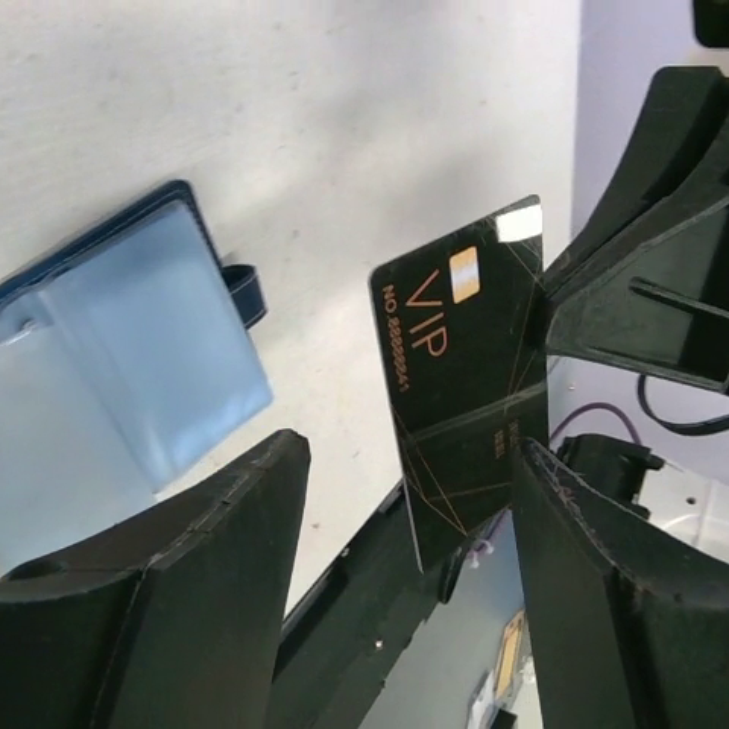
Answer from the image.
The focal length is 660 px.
[INFO] the black card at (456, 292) left or right of hand: Right.
[INFO] gripper tip distance to the navy-blue bifold card holder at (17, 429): 5 in.
[INFO] the black card along-axis offset from fingertips: 1 in.
